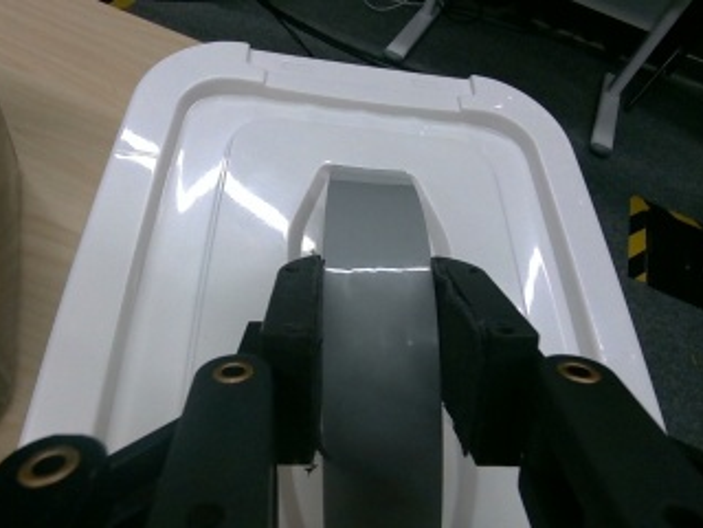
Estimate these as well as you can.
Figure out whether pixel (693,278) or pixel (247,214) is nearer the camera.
Closer: pixel (247,214)

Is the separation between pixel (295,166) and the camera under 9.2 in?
Yes

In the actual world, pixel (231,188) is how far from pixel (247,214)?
Roughly 0.5 in in a straight line.

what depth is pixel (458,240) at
Close to 6.5 in.

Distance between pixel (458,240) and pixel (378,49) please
Around 65.8 in.

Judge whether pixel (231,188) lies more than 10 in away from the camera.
No

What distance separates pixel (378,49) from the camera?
About 65.5 in.

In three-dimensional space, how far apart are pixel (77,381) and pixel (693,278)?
Roughly 63.0 in in a straight line.

